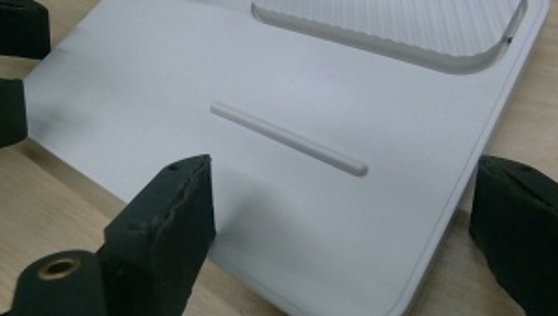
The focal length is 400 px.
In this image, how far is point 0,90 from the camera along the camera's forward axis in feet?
0.40

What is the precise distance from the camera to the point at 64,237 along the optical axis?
13.9 centimetres

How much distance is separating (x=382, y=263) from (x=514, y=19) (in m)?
0.08

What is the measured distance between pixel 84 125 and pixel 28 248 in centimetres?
4.5

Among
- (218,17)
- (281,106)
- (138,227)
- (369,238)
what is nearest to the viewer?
(138,227)

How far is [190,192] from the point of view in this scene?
0.08 meters

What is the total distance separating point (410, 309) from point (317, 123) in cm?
5.1

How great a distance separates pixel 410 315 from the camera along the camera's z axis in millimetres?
97

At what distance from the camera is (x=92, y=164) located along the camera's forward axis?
130 mm

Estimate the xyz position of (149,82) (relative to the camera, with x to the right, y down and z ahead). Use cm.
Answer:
(-4.5, -2.7, 14.6)

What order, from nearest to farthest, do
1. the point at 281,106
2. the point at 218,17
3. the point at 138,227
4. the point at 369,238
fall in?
the point at 138,227 → the point at 369,238 → the point at 281,106 → the point at 218,17

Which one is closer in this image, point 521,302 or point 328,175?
point 521,302

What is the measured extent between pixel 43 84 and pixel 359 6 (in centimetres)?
12.6

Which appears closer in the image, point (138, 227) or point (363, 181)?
point (138, 227)

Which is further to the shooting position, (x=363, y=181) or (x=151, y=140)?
(x=151, y=140)

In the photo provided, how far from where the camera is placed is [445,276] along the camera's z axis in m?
0.10

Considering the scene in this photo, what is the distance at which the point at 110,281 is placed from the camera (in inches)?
2.54

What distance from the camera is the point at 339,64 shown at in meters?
0.12

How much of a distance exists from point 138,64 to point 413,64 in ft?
0.33

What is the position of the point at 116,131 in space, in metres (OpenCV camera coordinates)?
(-0.054, -0.009, 0.138)

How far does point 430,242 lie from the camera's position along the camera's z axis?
3.19 inches

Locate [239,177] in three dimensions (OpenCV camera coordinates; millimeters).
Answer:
(-10, 5, 102)

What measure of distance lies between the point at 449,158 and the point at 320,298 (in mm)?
43
